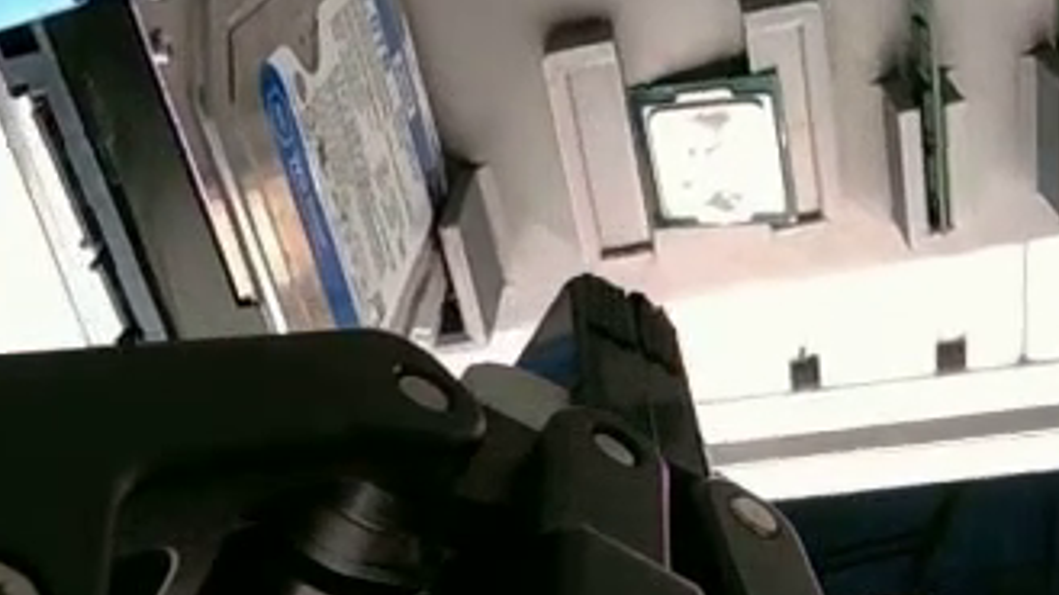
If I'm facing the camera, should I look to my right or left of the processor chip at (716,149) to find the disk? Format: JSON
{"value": "right"}
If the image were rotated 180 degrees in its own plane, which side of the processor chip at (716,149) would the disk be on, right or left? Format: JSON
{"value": "right"}
